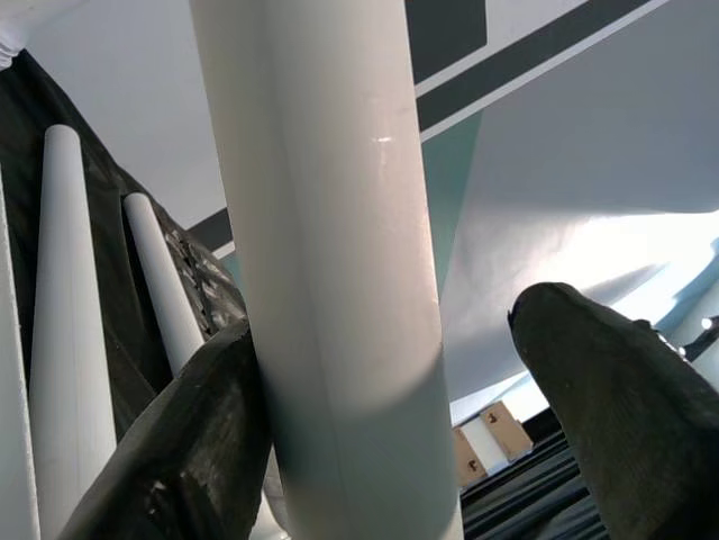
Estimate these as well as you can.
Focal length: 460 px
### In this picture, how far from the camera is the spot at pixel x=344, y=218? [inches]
roughly 2.7 inches

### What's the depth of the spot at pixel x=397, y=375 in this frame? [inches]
roughly 2.9 inches

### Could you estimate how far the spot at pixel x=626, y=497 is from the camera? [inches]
roughly 2.6 inches

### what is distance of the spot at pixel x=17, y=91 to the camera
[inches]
roughly 15.6 inches

